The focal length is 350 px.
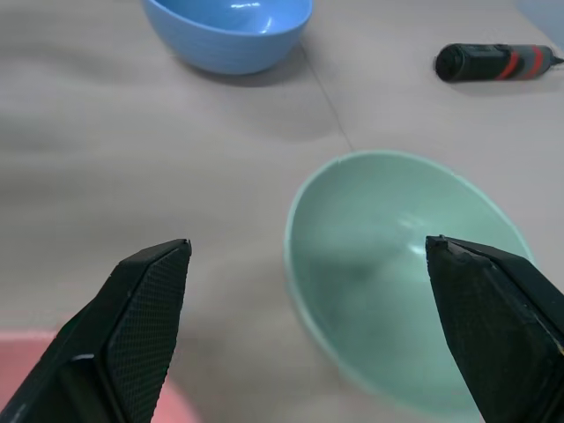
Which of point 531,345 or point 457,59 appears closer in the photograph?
point 531,345

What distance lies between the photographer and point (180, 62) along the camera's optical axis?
28.5cm

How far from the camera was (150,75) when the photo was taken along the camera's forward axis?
10.56 inches

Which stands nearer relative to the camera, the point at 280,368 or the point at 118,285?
the point at 118,285

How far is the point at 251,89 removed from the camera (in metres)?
0.29

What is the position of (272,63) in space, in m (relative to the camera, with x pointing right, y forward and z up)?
(-0.004, 0.268, 0.115)

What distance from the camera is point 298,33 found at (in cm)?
25.9

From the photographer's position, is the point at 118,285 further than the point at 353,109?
No

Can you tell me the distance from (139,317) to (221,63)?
0.748ft

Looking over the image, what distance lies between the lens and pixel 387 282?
0.677ft

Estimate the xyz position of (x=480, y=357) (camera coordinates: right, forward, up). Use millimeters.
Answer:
(43, 73, -31)

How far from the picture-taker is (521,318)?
0.06 meters

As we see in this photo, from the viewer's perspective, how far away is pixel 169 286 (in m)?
0.08

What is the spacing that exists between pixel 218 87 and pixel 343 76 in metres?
0.12

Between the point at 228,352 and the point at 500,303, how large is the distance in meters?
0.13

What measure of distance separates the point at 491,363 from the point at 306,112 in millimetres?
248

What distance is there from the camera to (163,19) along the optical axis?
8.95 inches
